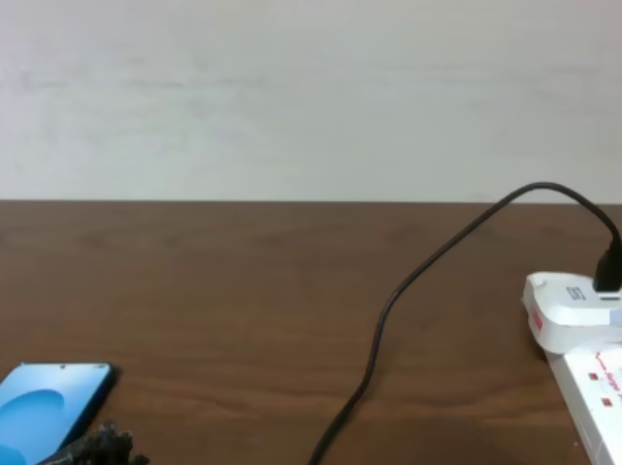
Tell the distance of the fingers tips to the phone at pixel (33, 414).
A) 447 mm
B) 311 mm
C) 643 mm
B)

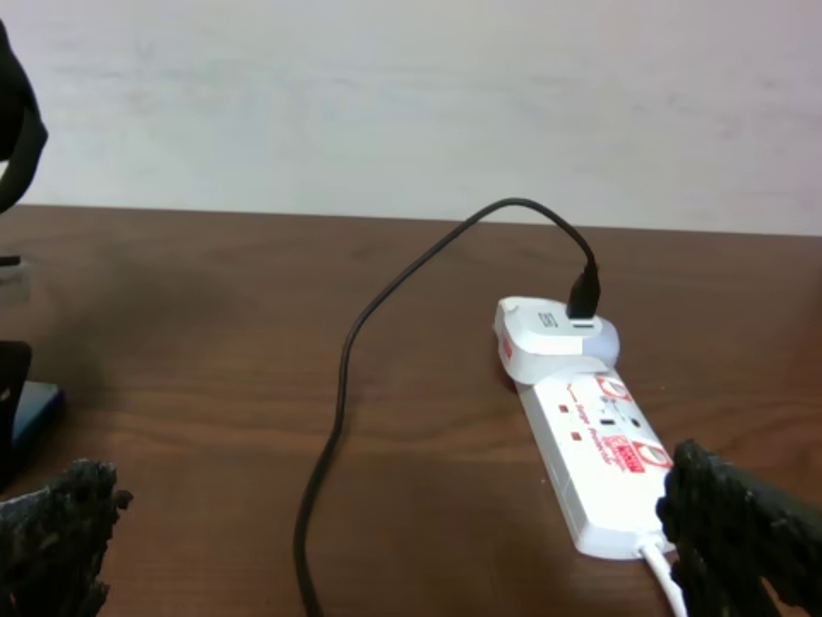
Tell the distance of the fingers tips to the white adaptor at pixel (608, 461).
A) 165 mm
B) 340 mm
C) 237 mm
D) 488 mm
C)

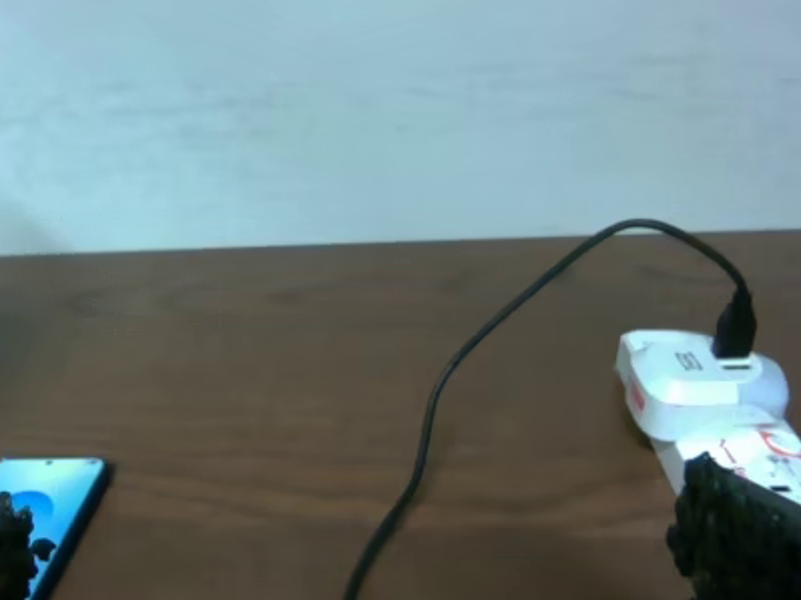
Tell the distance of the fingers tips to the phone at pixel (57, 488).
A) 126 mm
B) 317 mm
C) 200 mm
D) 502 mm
B)

